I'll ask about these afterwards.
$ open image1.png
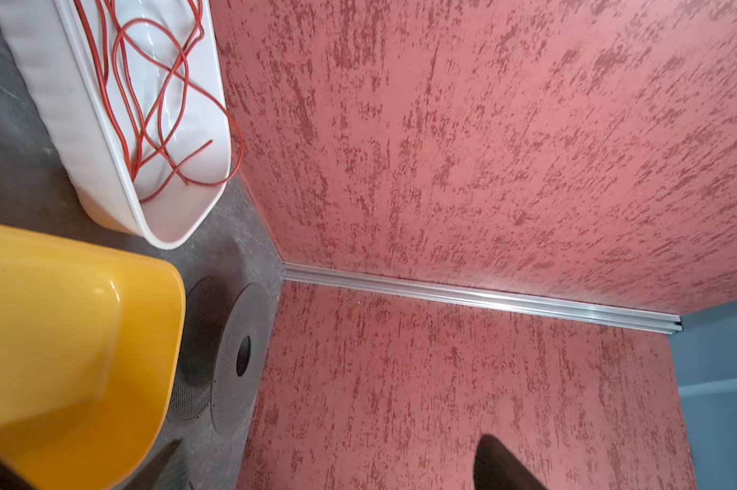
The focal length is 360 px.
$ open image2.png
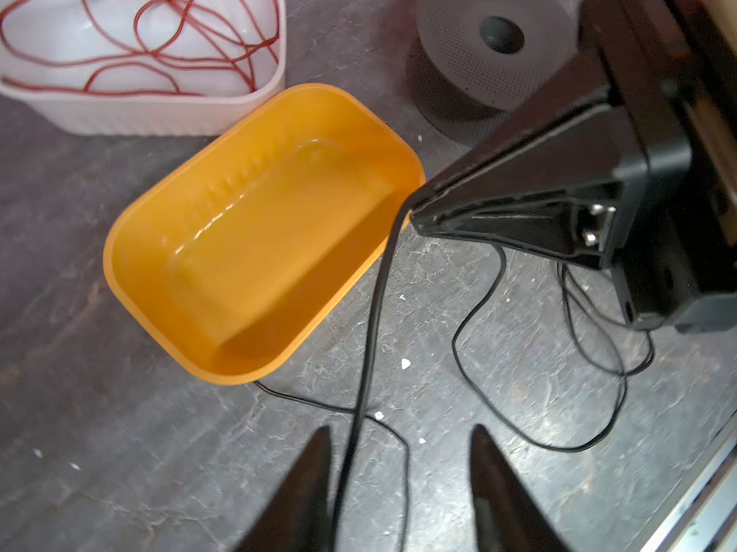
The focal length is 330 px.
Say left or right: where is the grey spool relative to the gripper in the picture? right
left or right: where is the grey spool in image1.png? left
